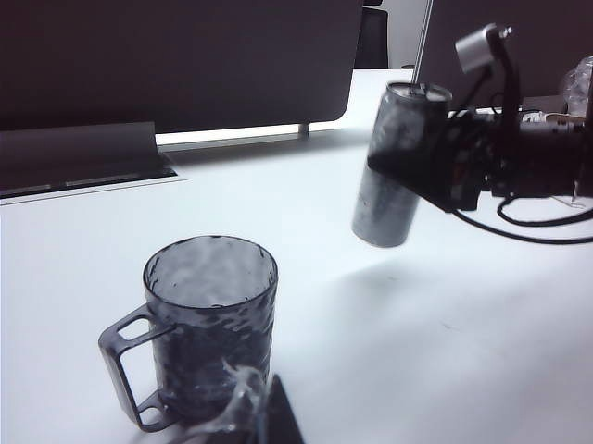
Query: How far should the hand move laterally to line up with the cup @ (208, 284) (millimetres)? Use signs: + is right.
Result: -58
Query: gripper pushed 110 millimetres where it points... still short of the cup @ (208, 284)? Write 1 for yes and 0 for no.
Result: 1
